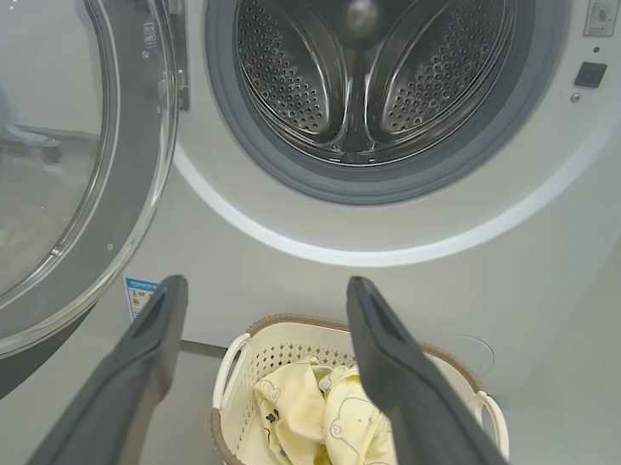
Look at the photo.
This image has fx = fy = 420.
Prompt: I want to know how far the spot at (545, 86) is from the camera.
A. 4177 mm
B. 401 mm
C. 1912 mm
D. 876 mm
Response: B.

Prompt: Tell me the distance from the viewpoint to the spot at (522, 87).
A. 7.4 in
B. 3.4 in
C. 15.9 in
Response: C.

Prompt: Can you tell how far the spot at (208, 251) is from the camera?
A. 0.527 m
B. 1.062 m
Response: A.

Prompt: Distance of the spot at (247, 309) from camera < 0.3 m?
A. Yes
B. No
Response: B.

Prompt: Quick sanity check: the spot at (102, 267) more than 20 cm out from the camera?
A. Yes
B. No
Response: A.

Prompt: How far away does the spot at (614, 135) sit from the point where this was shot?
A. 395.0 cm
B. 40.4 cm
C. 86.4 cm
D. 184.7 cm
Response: B.

